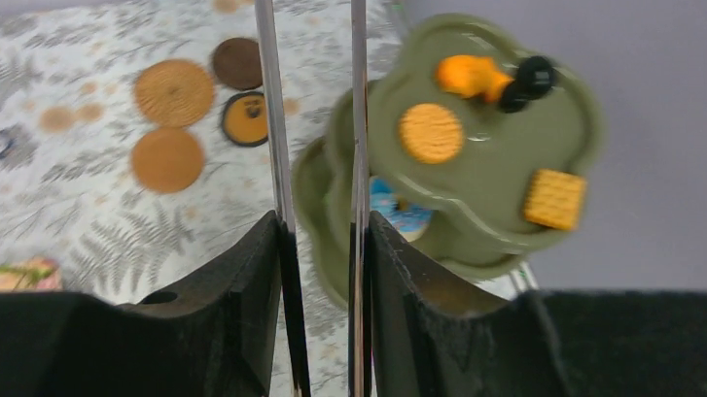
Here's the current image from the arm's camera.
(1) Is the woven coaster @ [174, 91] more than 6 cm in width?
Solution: Yes.
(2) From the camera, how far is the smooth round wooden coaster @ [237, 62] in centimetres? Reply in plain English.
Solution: 60.4 cm.
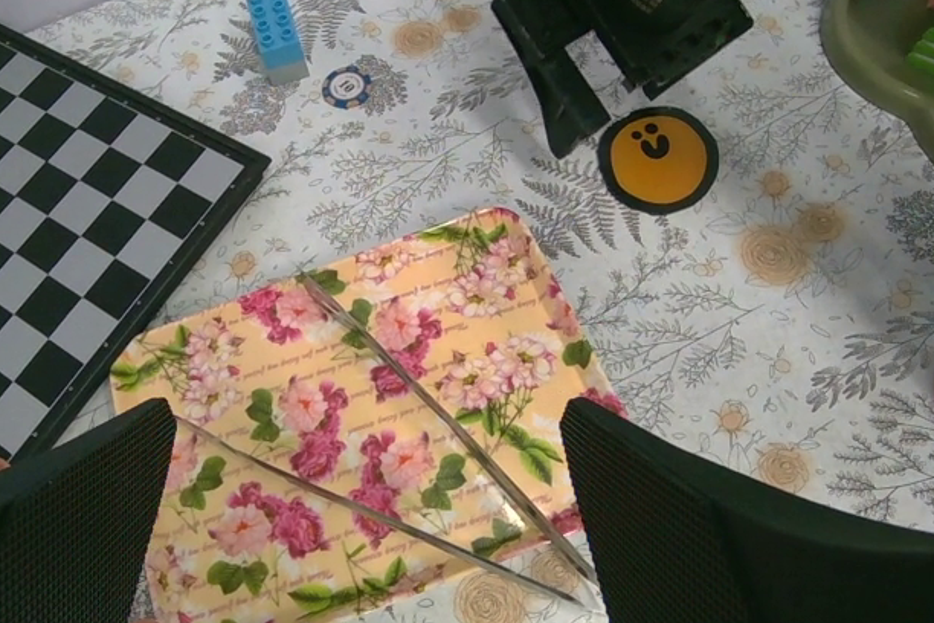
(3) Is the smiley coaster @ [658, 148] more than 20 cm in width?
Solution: No.
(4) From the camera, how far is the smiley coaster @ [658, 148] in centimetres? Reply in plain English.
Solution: 46.7 cm.
